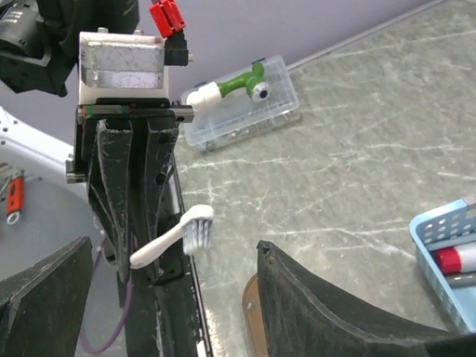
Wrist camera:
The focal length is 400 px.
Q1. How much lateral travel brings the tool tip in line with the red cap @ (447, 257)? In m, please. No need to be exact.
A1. right 0.30

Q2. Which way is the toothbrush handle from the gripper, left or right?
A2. left

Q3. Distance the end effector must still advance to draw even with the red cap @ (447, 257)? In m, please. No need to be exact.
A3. 0.16

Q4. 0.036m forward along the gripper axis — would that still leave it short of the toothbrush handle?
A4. yes

